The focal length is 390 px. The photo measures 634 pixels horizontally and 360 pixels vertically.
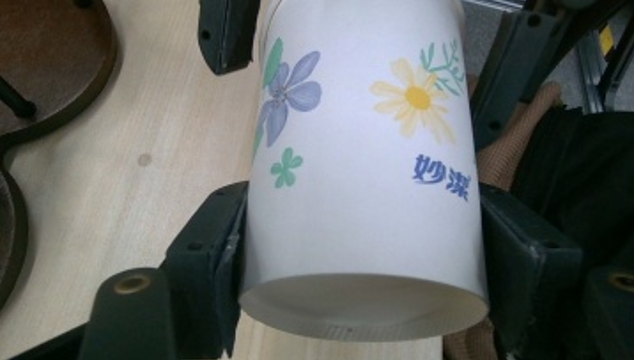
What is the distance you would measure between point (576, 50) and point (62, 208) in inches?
62.96

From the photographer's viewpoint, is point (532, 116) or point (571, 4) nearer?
point (571, 4)

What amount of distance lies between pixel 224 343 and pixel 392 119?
0.052m

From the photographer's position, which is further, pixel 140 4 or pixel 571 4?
pixel 140 4

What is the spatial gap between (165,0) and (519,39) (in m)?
0.192

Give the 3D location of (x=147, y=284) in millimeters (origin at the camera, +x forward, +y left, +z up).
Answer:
(64, 28, -17)

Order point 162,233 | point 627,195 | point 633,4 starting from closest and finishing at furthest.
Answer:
point 162,233 → point 627,195 → point 633,4

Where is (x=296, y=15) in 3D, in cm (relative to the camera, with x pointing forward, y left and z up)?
(8.4, 0.4, 3.6)

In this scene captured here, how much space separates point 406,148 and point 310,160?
18 millimetres

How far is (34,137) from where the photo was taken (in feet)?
0.563

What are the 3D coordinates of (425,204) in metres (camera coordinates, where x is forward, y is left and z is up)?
(0.068, -0.019, -0.004)

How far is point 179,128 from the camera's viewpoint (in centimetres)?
18.9

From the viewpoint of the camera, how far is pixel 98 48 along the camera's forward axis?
0.184m

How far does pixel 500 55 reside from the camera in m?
0.099

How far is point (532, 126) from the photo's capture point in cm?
29.8

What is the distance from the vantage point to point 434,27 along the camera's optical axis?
0.269 feet

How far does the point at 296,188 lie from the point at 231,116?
13.7 centimetres

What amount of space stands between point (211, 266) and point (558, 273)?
60 millimetres

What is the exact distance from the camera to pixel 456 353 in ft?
0.795

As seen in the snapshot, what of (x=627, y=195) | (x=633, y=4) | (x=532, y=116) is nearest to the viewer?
(x=627, y=195)

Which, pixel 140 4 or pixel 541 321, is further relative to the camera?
pixel 140 4

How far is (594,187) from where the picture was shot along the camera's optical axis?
0.858 feet

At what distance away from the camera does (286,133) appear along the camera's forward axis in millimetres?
76
